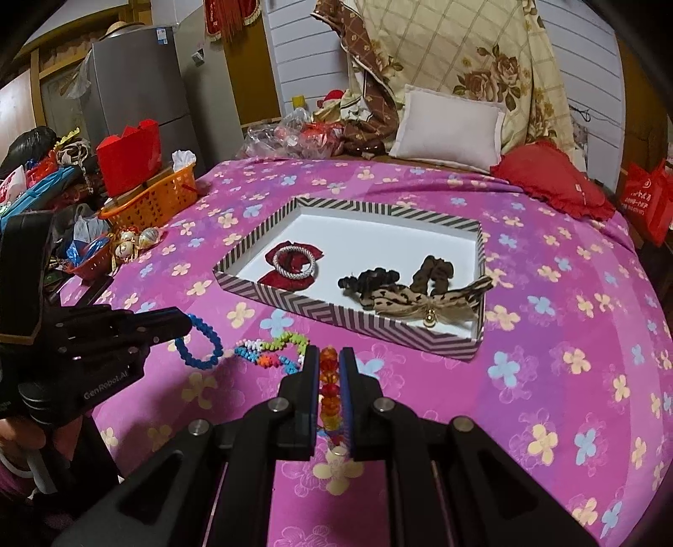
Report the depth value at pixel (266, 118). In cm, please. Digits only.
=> 120.0
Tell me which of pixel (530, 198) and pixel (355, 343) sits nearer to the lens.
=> pixel (355, 343)
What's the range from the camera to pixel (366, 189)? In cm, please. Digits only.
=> 49.2
